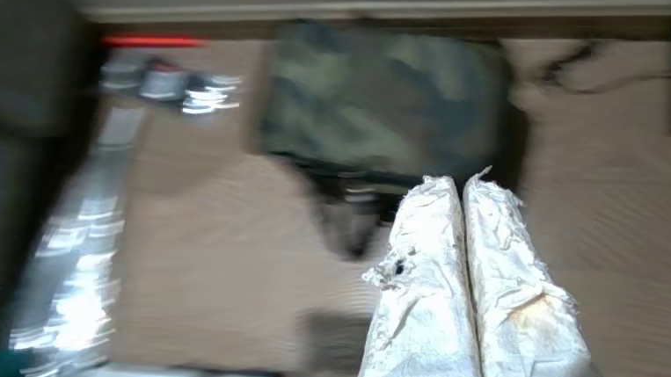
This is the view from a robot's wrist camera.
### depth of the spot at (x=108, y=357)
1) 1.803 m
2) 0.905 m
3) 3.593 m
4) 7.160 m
2

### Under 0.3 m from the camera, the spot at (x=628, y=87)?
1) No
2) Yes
1

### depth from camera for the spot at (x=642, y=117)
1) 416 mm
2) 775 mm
2

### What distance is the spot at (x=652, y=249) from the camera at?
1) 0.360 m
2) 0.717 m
2

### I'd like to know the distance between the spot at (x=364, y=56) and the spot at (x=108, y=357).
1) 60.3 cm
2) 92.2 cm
1

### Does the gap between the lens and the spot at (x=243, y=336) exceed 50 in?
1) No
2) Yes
1

